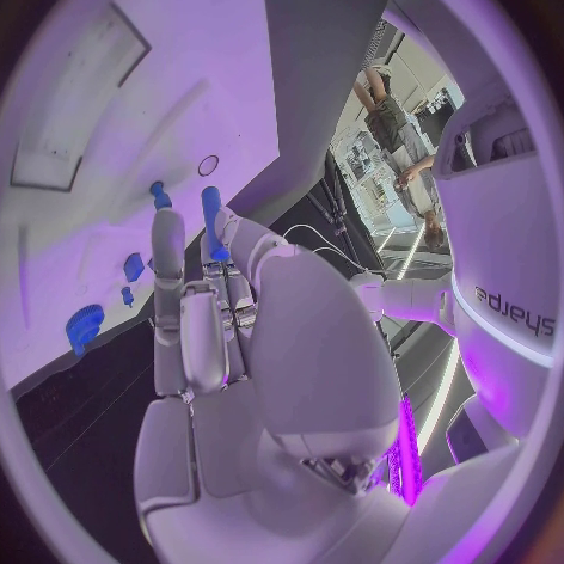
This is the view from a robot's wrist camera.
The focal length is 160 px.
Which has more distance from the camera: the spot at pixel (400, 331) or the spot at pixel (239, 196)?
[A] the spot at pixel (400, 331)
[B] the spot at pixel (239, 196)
[A] the spot at pixel (400, 331)
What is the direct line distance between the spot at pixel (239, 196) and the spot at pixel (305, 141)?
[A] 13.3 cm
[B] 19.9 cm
[A] 13.3 cm
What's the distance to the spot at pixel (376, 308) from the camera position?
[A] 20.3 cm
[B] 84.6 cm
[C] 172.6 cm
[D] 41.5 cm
[D] 41.5 cm
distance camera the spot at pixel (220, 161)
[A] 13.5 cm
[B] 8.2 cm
[A] 13.5 cm
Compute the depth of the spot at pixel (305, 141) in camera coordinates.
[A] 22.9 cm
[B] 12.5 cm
[A] 22.9 cm
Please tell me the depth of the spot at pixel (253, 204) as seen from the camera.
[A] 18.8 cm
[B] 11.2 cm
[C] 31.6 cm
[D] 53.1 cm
[C] 31.6 cm
